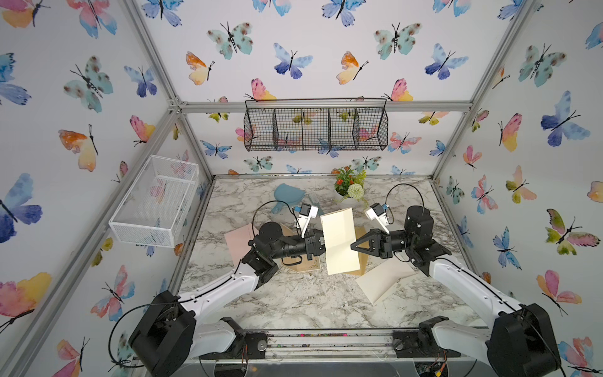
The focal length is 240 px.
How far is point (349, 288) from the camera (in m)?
0.875
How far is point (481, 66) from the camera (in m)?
0.859
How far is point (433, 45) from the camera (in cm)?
81.3
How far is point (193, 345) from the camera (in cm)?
48.2
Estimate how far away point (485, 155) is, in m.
0.932
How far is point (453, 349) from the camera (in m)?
0.600
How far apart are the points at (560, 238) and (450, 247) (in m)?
0.374
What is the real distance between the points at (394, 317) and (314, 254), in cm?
41.0
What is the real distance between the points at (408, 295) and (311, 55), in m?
0.931
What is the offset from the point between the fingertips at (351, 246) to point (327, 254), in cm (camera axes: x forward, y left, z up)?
-1.9, 7.0, -1.7
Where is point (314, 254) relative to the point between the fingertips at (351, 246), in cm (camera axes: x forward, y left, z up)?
-3.1, 10.7, -1.4
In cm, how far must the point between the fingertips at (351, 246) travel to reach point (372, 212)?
11.6
